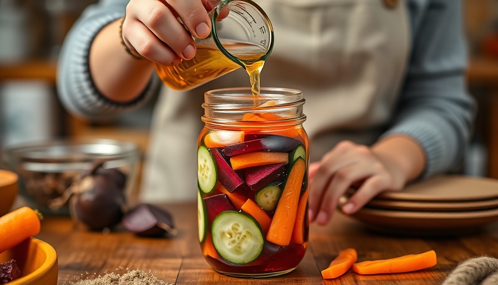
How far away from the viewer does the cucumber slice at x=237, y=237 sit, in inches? Approximately 28.2 in
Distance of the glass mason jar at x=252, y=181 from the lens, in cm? Approximately 70.8 cm
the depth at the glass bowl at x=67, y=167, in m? Approximately 0.964 m
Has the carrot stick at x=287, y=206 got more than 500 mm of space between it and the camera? Yes
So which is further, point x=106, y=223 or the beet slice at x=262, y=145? Point x=106, y=223
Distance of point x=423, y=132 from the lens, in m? Approximately 1.014 m
